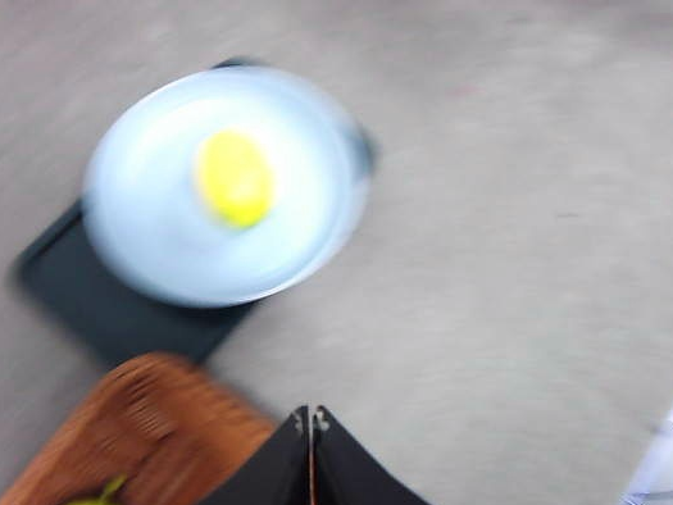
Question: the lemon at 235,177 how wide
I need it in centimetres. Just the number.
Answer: 5.4

